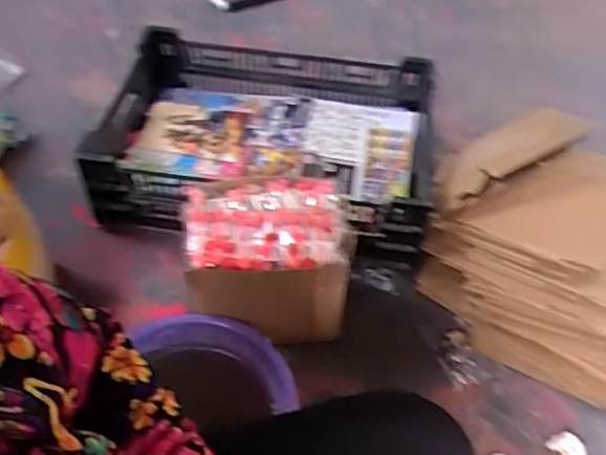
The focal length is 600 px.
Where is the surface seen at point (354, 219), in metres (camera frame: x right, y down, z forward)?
(0.090, -0.014, 1.044)

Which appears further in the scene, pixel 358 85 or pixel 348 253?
pixel 358 85

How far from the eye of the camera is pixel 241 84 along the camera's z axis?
4.669 feet

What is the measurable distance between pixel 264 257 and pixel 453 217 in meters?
0.342

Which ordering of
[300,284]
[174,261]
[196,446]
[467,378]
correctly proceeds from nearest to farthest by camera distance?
[196,446], [300,284], [467,378], [174,261]

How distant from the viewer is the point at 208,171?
1.199 m

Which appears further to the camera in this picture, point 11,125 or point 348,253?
point 11,125

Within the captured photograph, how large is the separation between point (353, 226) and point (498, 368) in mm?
330

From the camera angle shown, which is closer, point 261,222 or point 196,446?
point 196,446

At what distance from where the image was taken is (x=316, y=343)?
39.68 inches

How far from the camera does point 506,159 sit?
39.70 inches

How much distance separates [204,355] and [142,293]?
20.8 cm

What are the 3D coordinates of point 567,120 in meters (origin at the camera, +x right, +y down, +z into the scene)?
(0.434, -0.176, 0.988)

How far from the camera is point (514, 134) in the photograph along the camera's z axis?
3.491 ft

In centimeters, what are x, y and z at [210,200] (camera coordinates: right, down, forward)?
(-14.3, -4.1, 93.2)

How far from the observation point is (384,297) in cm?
106.1

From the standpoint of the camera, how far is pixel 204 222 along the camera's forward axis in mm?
866

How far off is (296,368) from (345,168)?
397mm

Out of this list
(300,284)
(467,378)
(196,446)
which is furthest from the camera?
(467,378)

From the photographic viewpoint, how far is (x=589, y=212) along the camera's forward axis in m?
0.896

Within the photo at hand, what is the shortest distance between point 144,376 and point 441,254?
0.711 metres

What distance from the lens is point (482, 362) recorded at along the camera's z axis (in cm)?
97.9

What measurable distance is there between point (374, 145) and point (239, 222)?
43.5 cm
